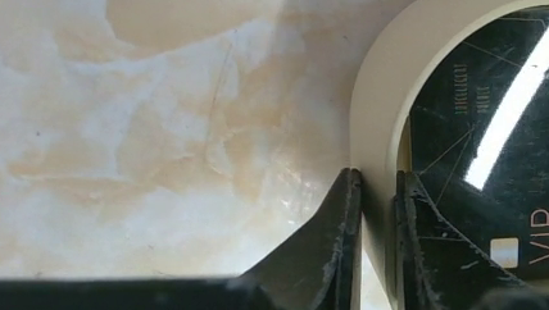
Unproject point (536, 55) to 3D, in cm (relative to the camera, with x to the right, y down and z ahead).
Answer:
(7.0, -2.6, 13.6)

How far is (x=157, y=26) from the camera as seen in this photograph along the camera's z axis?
13.9 centimetres

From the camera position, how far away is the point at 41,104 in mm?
142

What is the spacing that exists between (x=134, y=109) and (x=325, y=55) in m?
0.051

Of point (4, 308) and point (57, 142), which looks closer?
point (4, 308)

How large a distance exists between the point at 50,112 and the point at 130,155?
2.1cm

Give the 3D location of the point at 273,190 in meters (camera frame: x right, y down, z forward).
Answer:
(0.001, 0.010, 0.166)

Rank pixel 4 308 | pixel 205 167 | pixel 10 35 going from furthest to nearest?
pixel 205 167 → pixel 10 35 → pixel 4 308

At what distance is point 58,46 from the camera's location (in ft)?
0.449

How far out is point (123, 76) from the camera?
143 mm

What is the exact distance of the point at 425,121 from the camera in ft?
0.485

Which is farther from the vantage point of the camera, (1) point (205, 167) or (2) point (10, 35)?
(1) point (205, 167)

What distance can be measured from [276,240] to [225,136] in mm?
63

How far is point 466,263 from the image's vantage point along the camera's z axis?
0.083m

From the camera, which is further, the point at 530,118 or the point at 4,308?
the point at 530,118

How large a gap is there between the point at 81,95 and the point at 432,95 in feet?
0.289

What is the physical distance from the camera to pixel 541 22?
0.133 meters

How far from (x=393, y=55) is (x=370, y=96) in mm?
12

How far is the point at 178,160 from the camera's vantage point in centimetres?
15.6

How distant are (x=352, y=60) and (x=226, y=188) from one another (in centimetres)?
5.1

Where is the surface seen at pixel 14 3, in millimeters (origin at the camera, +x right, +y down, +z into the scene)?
(-56, -34, 131)

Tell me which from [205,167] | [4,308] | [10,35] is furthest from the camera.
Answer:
[205,167]

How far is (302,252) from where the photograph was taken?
0.095 m
